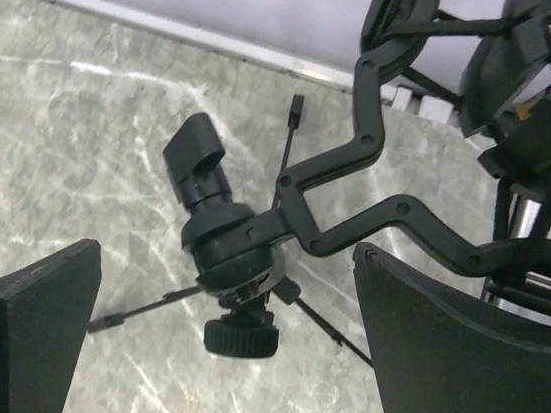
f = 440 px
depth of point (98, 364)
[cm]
26.6
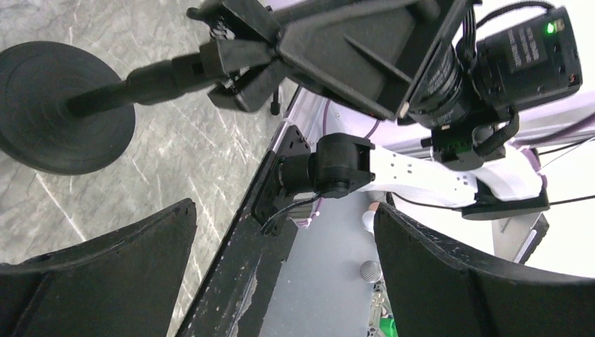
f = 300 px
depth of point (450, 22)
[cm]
16.5
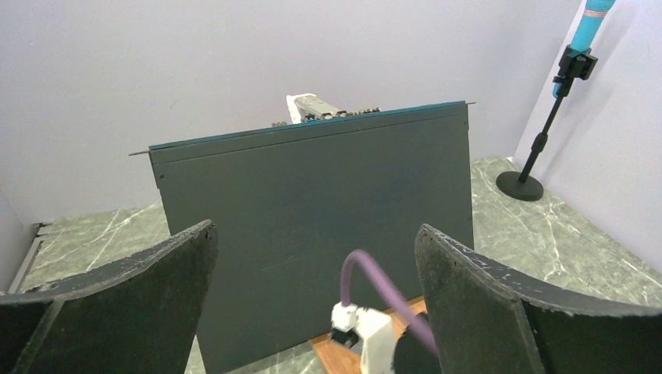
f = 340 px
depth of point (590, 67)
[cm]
63.0
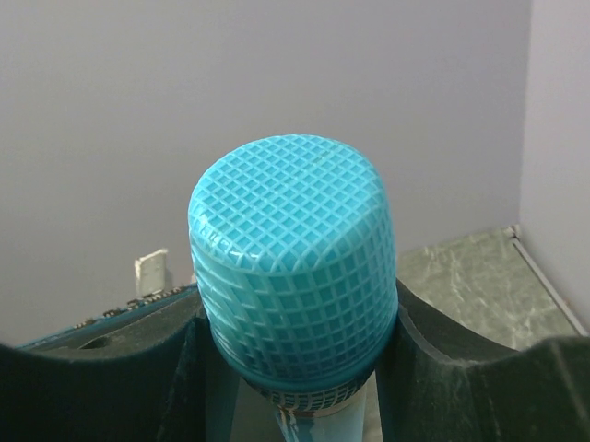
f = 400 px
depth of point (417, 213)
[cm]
79.7
